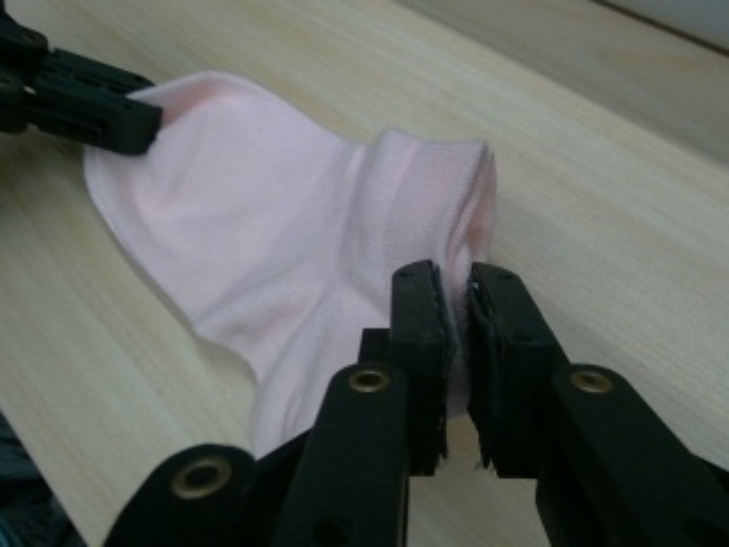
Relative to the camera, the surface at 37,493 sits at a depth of 242 millimeters.
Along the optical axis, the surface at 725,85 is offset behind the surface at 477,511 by 30 millimeters.
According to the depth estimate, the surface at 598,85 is 177 millimeters from the camera.
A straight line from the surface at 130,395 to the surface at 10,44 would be 132 millimeters long.
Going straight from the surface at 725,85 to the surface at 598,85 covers 43 millimeters.
